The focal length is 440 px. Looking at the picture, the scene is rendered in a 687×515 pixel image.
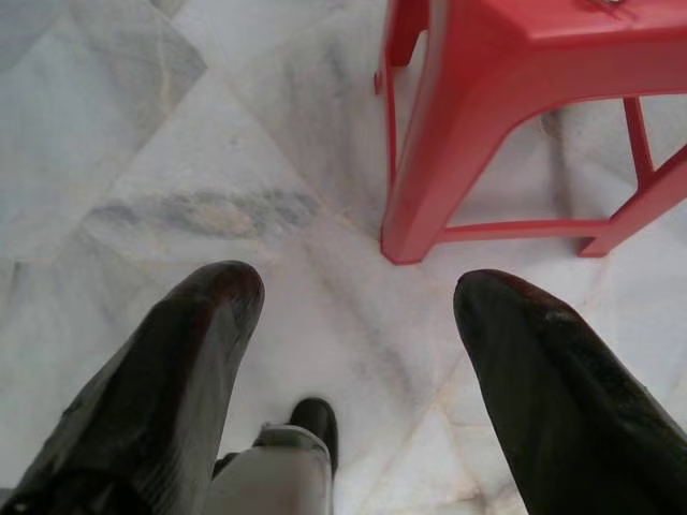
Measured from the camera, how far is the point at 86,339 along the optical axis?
0.655 meters

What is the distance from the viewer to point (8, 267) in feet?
2.260

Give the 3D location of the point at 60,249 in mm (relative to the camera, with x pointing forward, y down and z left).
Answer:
(686, -10, 456)

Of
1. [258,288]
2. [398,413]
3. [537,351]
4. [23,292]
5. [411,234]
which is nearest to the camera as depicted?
[537,351]

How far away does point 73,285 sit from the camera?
0.672 meters

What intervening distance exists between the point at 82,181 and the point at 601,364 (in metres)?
0.810

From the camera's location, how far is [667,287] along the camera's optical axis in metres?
0.596

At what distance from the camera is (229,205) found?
2.206 ft

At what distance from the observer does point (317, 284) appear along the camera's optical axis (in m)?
0.636

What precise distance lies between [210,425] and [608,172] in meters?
0.719

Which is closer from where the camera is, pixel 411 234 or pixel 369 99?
pixel 411 234

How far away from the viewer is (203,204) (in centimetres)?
67.7

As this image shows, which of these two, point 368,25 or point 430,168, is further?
point 368,25

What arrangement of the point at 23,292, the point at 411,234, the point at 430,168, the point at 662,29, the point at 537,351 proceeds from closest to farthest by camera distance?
the point at 537,351 < the point at 662,29 < the point at 430,168 < the point at 411,234 < the point at 23,292

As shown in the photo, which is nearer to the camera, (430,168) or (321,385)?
(430,168)

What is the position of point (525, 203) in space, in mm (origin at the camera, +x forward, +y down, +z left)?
(636, -78, -274)

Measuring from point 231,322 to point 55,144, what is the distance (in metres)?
0.828

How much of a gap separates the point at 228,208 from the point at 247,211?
0.032 m

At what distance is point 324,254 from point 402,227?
0.577 feet

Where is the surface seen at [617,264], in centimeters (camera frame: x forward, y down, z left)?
(60.7, 1.3, -39.4)

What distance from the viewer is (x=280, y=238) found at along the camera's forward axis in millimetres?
655

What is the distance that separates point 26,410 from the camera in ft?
2.106

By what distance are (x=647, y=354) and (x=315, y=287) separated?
474 millimetres
